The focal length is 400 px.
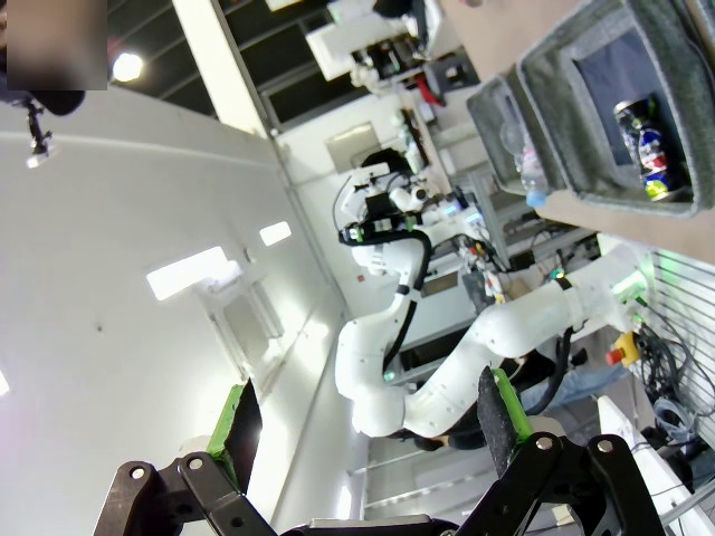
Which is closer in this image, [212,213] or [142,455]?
[142,455]

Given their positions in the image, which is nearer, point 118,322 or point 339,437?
point 118,322

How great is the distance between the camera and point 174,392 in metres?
2.105

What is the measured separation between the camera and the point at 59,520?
1.056 meters

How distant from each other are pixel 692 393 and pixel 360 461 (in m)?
3.695

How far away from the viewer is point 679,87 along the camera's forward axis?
0.234 metres

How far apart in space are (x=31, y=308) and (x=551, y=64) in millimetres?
1999

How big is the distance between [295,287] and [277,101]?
2840mm

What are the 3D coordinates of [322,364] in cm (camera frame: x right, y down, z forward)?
(-36.2, 95.8, 438.9)

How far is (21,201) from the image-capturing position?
151.8 cm

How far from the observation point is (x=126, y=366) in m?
1.855

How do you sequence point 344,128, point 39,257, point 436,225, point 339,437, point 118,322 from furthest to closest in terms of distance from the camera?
1. point 344,128
2. point 339,437
3. point 436,225
4. point 118,322
5. point 39,257

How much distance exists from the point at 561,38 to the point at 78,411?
2.011 metres

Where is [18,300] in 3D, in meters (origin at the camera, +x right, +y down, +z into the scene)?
(-1.470, 0.105, 1.345)

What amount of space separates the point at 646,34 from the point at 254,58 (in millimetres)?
5921

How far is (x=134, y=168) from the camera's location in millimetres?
2650

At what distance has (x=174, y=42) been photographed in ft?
14.515

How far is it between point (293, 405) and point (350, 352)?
2573 millimetres

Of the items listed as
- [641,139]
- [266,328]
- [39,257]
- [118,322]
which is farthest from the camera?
[266,328]

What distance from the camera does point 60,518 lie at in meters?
1.068

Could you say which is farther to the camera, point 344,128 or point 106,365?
point 344,128

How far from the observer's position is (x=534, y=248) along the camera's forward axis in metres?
2.155

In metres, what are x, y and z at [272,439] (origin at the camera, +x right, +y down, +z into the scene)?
(-0.601, 1.172, 2.752)
